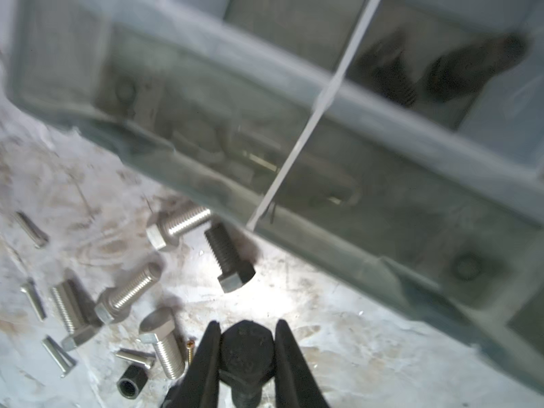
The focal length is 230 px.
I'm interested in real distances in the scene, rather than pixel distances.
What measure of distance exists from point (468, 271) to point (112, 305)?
23.8 centimetres

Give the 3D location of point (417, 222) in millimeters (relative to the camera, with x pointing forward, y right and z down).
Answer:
(148, 86, 11)

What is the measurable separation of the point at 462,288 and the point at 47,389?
1.207 feet

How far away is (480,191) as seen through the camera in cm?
13.9

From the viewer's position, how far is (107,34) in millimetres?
135

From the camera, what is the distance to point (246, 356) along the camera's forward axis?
0.262 feet

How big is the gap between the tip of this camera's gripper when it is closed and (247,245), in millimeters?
71

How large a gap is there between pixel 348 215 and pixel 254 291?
0.08 m

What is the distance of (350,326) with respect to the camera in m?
0.17

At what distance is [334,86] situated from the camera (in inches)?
3.25

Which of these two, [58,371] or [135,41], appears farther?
[58,371]

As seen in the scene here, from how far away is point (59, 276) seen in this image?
17.9 centimetres

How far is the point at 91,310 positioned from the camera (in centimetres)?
18.3

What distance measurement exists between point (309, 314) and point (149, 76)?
0.614 ft

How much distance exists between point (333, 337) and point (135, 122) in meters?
0.20

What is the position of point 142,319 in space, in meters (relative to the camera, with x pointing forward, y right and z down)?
(0.182, -0.109, 0.091)

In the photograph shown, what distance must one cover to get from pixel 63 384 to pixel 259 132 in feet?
0.96

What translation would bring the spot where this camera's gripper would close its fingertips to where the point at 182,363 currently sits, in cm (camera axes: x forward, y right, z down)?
(8.3, -6.1, 6.9)

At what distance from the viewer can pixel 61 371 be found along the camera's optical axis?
190 millimetres

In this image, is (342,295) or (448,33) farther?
(342,295)

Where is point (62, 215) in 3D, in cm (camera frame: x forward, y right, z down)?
(16.8, -17.0, 0.9)

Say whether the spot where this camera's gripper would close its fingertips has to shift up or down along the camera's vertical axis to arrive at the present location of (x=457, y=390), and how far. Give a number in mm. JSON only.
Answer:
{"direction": "down", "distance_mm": 67}

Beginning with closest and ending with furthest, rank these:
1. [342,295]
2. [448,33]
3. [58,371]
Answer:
[448,33], [342,295], [58,371]

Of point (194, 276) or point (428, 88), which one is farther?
point (194, 276)

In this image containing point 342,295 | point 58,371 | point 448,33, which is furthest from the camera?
point 58,371

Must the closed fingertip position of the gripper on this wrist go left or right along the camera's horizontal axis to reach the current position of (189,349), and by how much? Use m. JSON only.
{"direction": "left", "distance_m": 0.055}

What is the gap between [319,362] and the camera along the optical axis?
0.17 meters
